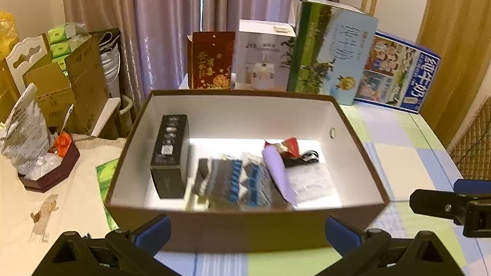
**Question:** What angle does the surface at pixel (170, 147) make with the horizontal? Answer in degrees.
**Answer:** About 4°

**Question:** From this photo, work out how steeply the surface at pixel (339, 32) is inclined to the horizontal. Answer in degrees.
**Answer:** About 88°

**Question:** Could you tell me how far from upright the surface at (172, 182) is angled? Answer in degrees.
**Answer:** About 0°

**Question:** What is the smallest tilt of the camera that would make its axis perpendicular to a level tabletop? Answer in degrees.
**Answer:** About 50°

